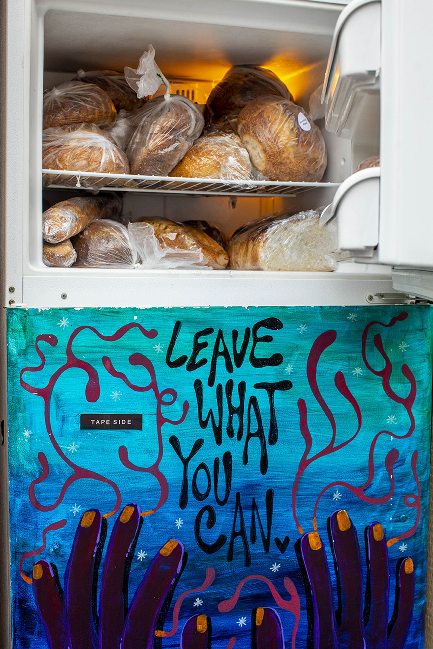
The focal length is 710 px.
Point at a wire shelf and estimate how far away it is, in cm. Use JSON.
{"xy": [172, 184], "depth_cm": 109.5}
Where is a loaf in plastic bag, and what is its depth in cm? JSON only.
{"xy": [284, 243], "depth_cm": 108.3}
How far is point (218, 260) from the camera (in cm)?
113.4
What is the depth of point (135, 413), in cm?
97.5
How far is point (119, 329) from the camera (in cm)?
96.7
